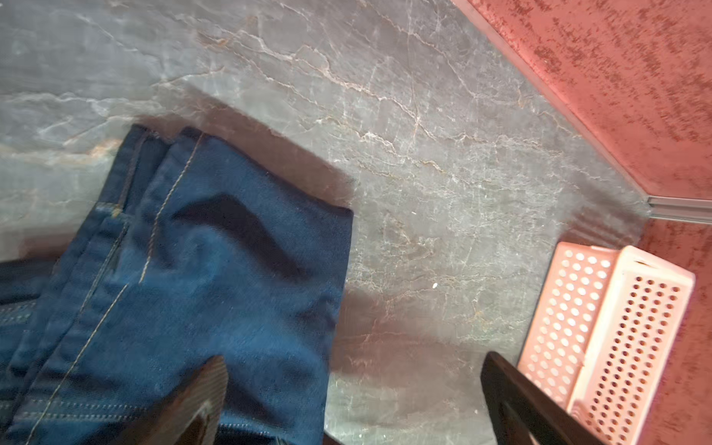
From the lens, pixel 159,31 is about 19 cm away.
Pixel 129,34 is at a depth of 19 cm.
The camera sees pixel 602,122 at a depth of 40 cm.
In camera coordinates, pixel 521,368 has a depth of 42 cm.
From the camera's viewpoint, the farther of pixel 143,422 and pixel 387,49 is pixel 387,49.
